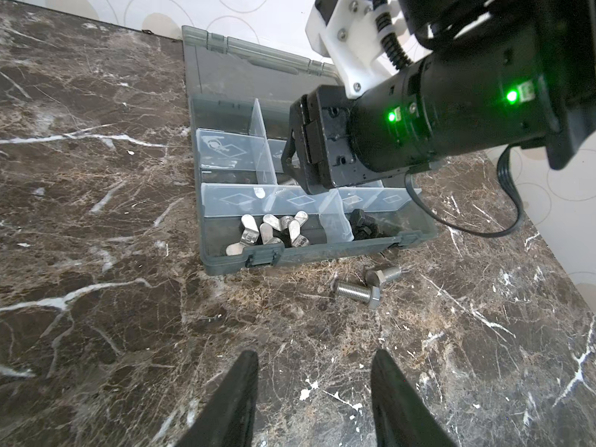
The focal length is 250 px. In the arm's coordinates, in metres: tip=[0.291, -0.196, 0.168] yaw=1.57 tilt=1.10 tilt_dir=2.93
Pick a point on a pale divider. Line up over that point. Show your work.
Pale divider: pixel (336, 221)
Where the gripper would land: (243, 386)
Error right in the image ≈ 0.077 m
Error up in the image ≈ 0.154 m
Image right, in the arm's axes = (cos(yaw), sin(yaw)) = (cos(1.57), sin(1.57)) = (0.001, 1.000)
Image up, in the arm's axes = (-sin(yaw), cos(yaw)) = (-1.000, 0.001)
Move = error right × image right + error up × image up = 0.077 × (0.001, 1.000) + 0.154 × (-1.000, 0.001) = (-0.154, 0.077) m
Goal = tip + move = (0.291, -0.196) + (-0.154, 0.077) = (0.137, -0.119) m
Length of the move = √((-0.154)² + 0.077²) = 0.172 m
Already lined up (within 0.02 m)? 0.172 ≥ 0.02, so no
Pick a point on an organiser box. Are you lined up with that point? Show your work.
Organiser box: pixel (319, 253)
Where the gripper would land: (243, 386)
Error right in the image ≈ 0.055 m
Error up in the image ≈ 0.112 m
Image right, in the arm's axes = (cos(yaw), sin(yaw)) = (cos(1.57), sin(1.57)) = (0.001, 1.000)
Image up, in the arm's axes = (-sin(yaw), cos(yaw)) = (-1.000, 0.001)
Move = error right × image right + error up × image up = 0.055 × (0.001, 1.000) + 0.112 × (-1.000, 0.001) = (-0.112, 0.055) m
Goal = tip + move = (0.291, -0.196) + (-0.112, 0.055) = (0.179, -0.141) m
Length of the move = √((-0.112)² + 0.055²) = 0.125 m
Lined up (within 0.02 m)? 0.125 ≥ 0.02, so no
